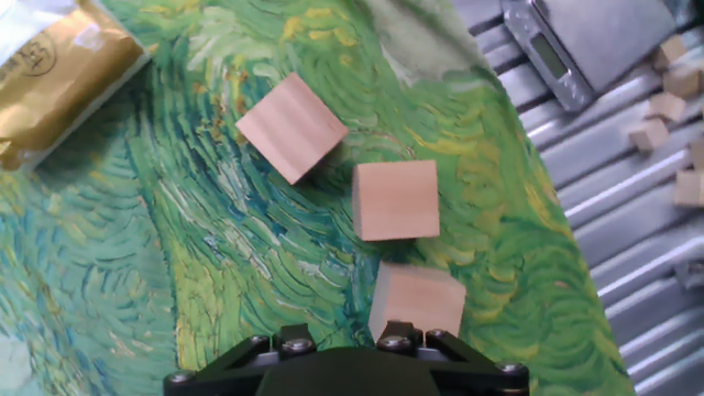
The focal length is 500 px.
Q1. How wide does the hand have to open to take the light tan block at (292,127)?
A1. approx. 0.059 m

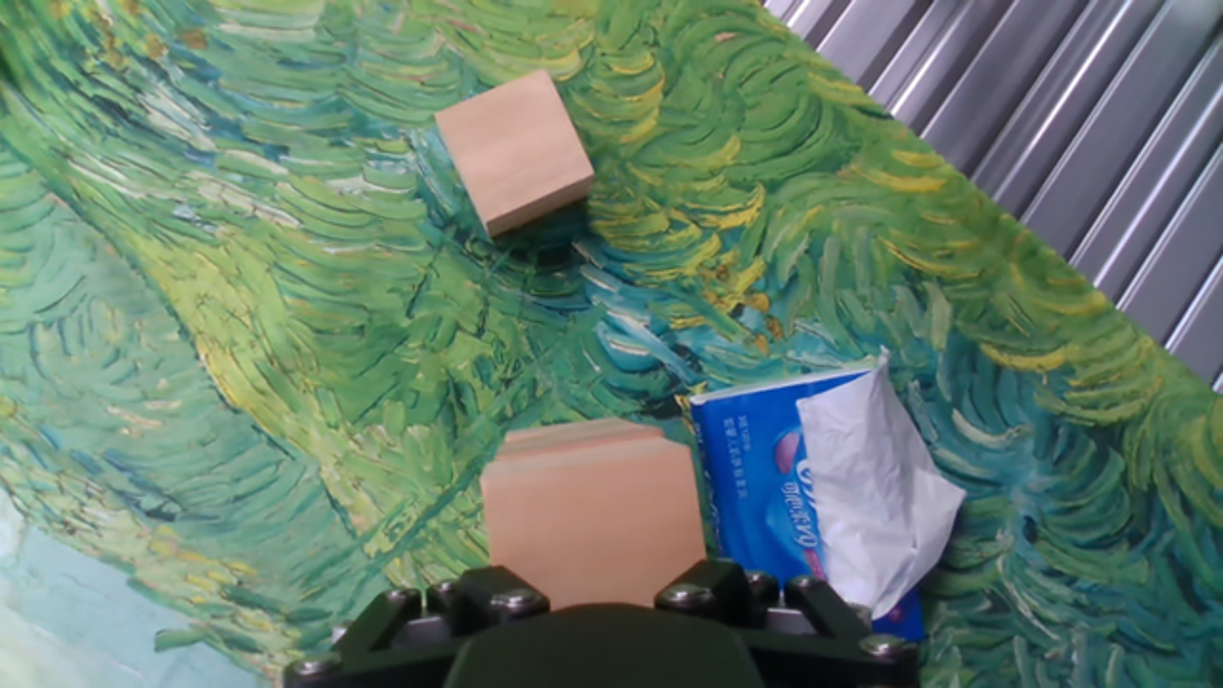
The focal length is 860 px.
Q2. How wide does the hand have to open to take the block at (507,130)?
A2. approx. 0.061 m

